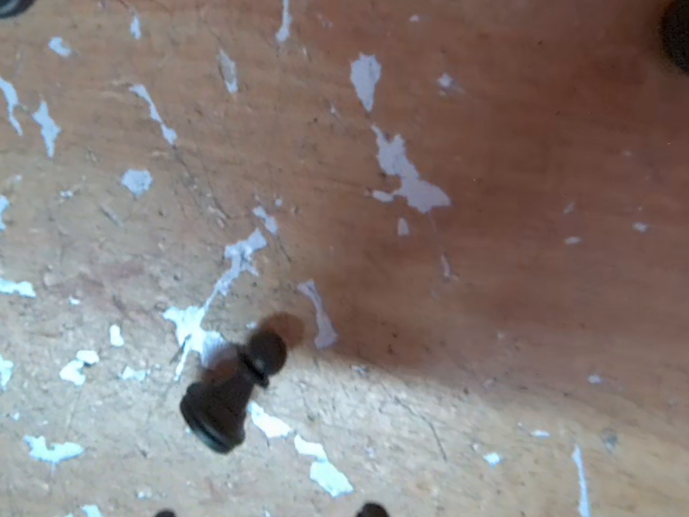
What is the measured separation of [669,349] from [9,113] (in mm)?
145

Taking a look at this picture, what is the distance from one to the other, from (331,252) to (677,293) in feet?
0.23

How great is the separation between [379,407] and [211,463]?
0.04 metres

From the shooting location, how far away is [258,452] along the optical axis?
0.14 metres

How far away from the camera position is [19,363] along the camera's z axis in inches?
5.28

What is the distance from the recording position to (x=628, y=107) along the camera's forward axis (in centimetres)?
11.9

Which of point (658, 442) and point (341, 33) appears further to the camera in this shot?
point (658, 442)

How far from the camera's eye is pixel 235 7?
4.44 inches

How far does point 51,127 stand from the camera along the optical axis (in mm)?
119

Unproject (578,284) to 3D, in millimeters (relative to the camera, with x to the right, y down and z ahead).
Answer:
(46, 4, 129)

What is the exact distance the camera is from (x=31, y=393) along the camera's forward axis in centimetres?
13.6

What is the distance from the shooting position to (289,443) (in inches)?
5.50

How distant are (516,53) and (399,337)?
0.191 feet

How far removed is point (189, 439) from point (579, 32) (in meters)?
0.12

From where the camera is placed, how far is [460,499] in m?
0.14

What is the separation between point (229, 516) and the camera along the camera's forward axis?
145 millimetres

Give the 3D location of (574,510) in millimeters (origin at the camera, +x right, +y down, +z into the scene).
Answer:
(49, 50, 144)

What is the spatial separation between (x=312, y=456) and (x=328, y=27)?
8.8cm

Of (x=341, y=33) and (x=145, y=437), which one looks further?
(x=145, y=437)

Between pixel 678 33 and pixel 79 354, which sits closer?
pixel 678 33

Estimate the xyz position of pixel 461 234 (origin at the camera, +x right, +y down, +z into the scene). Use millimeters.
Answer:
(23, -5, 126)
